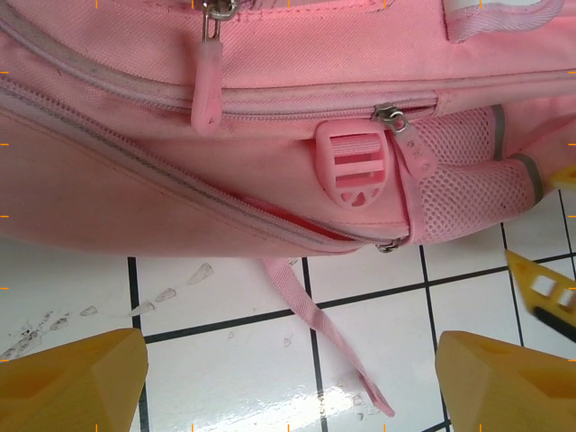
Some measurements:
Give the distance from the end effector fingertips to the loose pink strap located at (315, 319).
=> 13.0 centimetres
